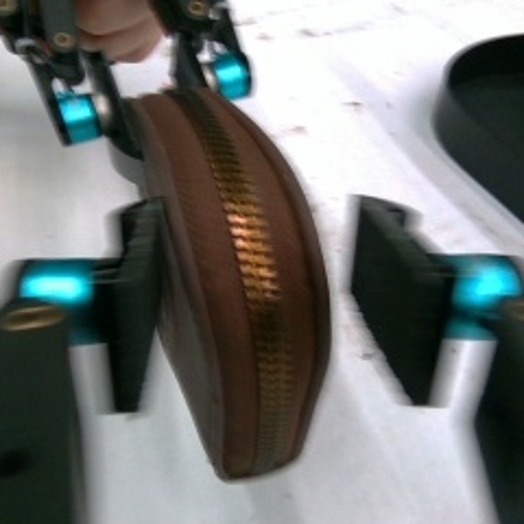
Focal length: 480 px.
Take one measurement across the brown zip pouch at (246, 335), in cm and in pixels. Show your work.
True size ≈ 9.3 cm
Endpoints: (215, 95), (265, 472)
Apparent size = √((265 - 215)² + (472 - 95)²) = 380 px
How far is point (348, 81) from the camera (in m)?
0.347
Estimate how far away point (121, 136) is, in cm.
15.2
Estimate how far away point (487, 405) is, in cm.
7.0
